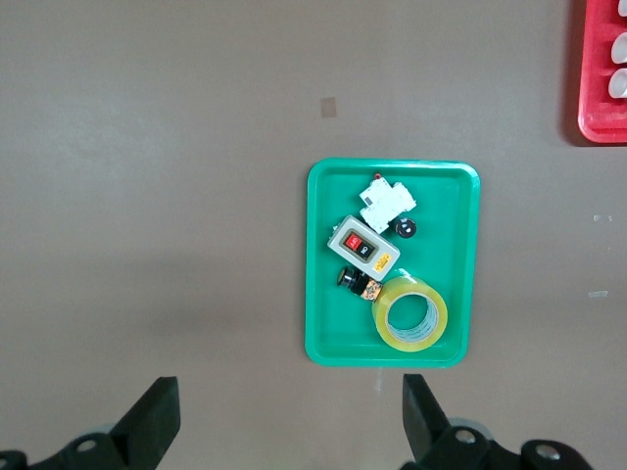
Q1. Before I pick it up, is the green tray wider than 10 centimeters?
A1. yes

